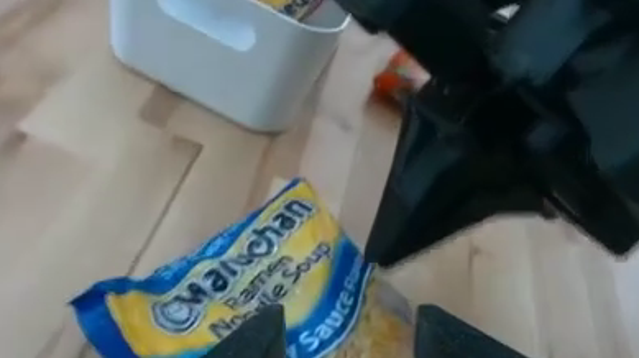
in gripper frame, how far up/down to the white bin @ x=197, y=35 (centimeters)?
5.9 cm up
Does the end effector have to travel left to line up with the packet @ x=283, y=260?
yes
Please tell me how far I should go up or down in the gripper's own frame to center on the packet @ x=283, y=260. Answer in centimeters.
3.3 cm down
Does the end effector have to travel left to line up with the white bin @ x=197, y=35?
yes
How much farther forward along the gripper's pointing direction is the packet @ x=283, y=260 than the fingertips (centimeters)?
about 11.6 cm
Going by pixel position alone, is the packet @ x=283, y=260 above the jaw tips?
yes
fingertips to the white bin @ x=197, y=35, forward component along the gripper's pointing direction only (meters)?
about 0.215 m
